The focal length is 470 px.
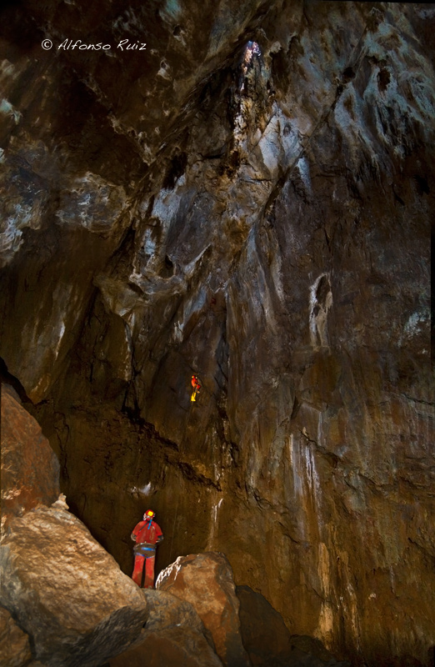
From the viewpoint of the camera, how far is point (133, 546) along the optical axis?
7.61 m

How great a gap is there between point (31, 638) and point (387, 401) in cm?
530

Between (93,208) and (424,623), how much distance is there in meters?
7.34

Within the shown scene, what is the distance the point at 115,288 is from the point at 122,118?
276cm

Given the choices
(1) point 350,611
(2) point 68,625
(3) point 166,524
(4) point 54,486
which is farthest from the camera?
(3) point 166,524

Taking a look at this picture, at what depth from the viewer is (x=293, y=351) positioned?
8031 mm

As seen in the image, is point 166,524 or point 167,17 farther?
point 166,524

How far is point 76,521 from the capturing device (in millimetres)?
5039

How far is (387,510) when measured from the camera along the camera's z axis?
6766 mm

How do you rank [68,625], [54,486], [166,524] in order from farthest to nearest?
1. [166,524]
2. [54,486]
3. [68,625]

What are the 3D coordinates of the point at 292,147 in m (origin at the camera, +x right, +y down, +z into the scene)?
(1.18, -2.94, 7.53)

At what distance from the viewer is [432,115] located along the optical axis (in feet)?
21.5

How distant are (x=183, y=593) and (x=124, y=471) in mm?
2655

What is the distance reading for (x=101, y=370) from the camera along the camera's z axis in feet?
27.6

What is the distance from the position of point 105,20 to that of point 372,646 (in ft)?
28.8

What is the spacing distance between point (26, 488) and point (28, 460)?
0.90ft

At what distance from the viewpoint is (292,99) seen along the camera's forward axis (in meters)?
7.14

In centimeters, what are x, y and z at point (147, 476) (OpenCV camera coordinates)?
(-122, 250, 830)

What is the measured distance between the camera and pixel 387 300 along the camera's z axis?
7.16m

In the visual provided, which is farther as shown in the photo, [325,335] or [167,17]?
[325,335]

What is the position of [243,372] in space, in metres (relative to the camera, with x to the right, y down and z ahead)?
(0.47, 0.70, 8.52)

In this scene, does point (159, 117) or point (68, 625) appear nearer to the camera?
point (68, 625)

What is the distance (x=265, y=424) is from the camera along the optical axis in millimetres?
8086
